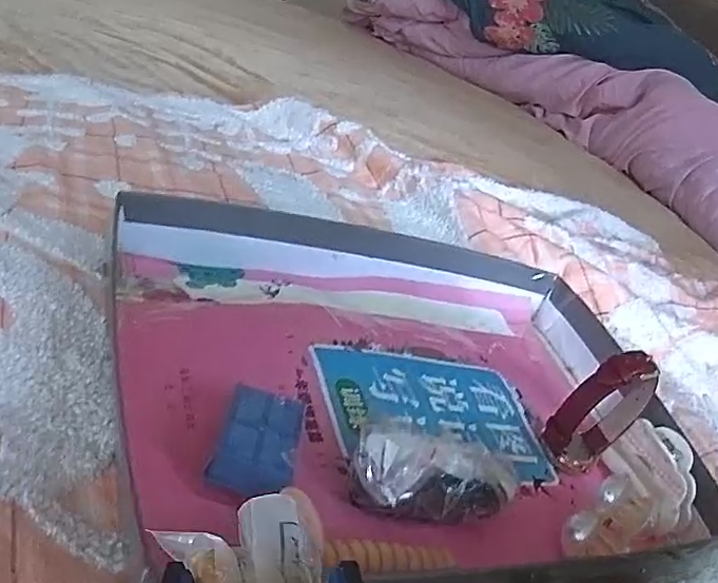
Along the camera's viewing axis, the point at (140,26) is 0.91 m out.
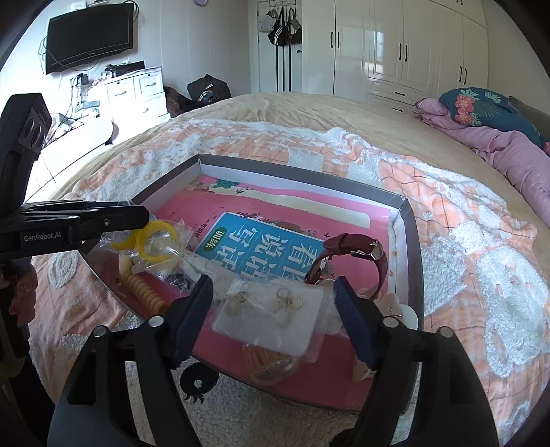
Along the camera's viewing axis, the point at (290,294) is 0.11 m out.
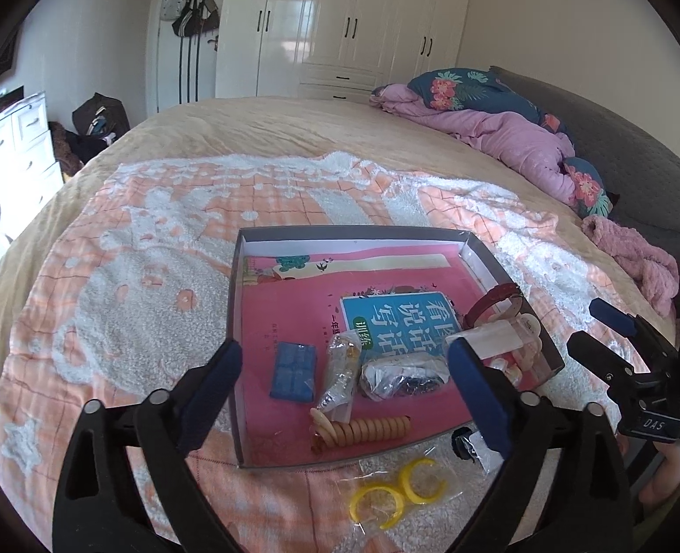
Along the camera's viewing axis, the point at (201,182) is 0.41 m out.
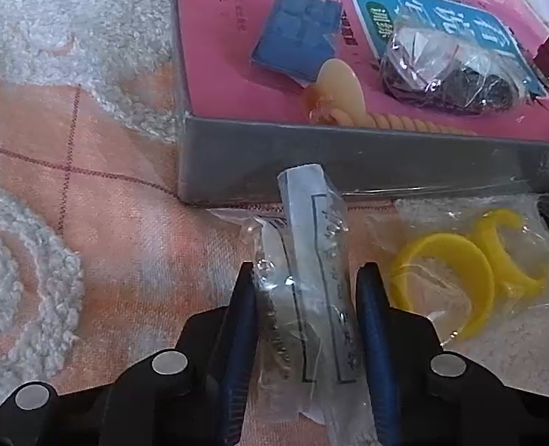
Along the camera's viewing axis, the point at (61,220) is 0.13 m out.
